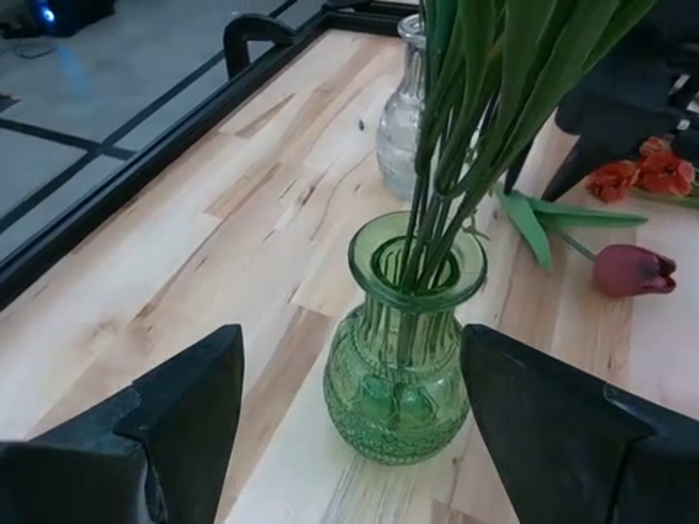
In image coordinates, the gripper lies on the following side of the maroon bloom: left.
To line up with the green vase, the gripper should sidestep right.
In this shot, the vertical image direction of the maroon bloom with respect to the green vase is up.
